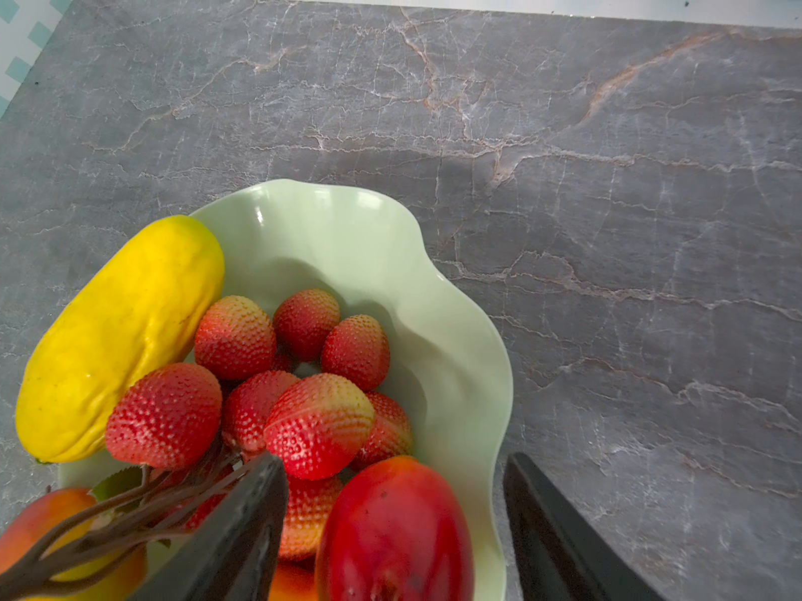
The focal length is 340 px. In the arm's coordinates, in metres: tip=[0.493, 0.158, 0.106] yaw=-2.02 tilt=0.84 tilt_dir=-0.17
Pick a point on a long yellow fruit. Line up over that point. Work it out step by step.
Long yellow fruit: pixel (123, 330)
Where the gripper would land: (399, 482)
Error right in the image: about -0.130 m
Error up in the image: about 0.049 m
Image right, in the arm's axes = (cos(yaw), sin(yaw)) = (cos(-2.02), sin(-2.02)) = (-0.434, -0.901)
Image up, in the arm's axes = (-sin(yaw), cos(yaw)) = (0.901, -0.434)
Move = error right * image right + error up * image up = -0.130 * (-0.434, -0.901) + 0.049 * (0.901, -0.434) = (0.101, 0.096) m
New position = tip + move = (0.493, 0.158) + (0.101, 0.096) = (0.594, 0.254) m
Distance to move = sqrt(0.101^2 + 0.096^2) = 0.139 m
Lined up to begin with (within 0.02 m)? 0.139 >= 0.02, so no
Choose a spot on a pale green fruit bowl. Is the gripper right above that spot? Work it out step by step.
Pale green fruit bowl: pixel (337, 239)
Where the gripper would land: (399, 482)
Error right in the image: about -0.049 m
Error up in the image: about 0.102 m
Image right, in the arm's axes = (cos(yaw), sin(yaw)) = (cos(-2.02), sin(-2.02)) = (-0.434, -0.901)
Image up, in the arm's axes = (-sin(yaw), cos(yaw)) = (0.901, -0.434)
Move = error right * image right + error up * image up = -0.049 * (-0.434, -0.901) + 0.102 * (0.901, -0.434) = (0.113, 0.000) m
New position = tip + move = (0.493, 0.158) + (0.113, 0.000) = (0.606, 0.158) m
Distance to move = sqrt(0.113^2 + 0.000^2) = 0.113 m
Lined up (within 0.02 m)? 0.113 >= 0.02, so no
